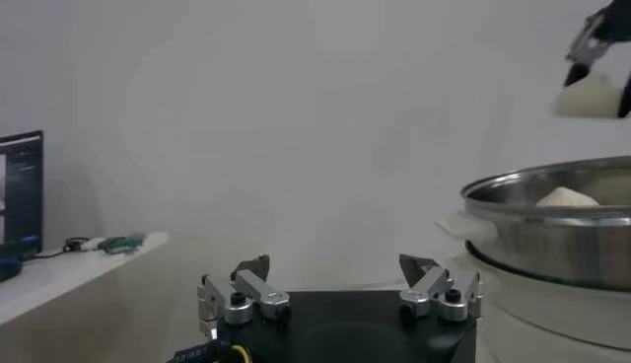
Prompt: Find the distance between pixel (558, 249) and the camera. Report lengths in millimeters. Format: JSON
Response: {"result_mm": 287}

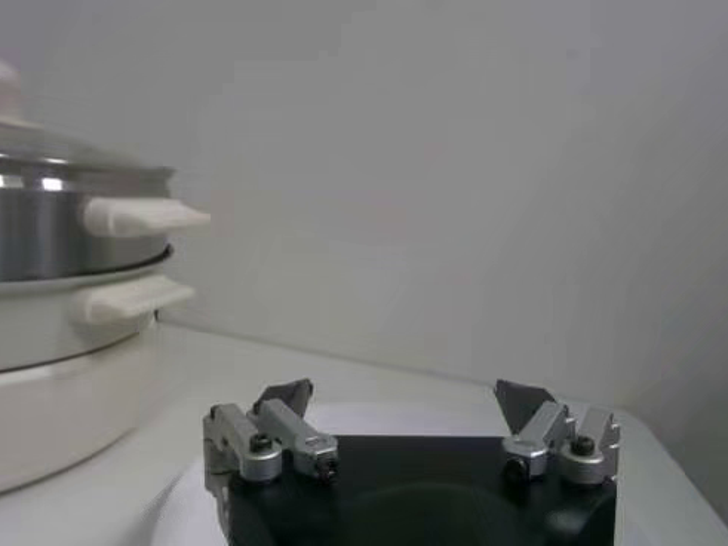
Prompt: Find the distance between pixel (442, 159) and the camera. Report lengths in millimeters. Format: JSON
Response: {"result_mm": 567}

